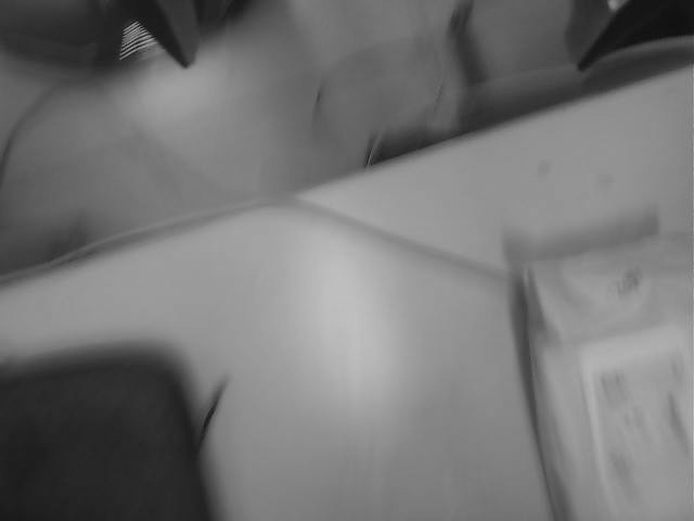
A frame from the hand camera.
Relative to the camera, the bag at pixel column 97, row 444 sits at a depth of 317 millimetres.
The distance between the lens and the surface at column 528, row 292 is 327 millimetres.
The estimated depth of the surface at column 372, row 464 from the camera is 364 millimetres.
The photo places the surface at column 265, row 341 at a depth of 342 millimetres.
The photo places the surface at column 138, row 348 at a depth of 333 millimetres.
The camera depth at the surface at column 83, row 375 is 308 millimetres.
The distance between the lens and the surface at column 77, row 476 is 319 millimetres.
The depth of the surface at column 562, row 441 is 334 millimetres.
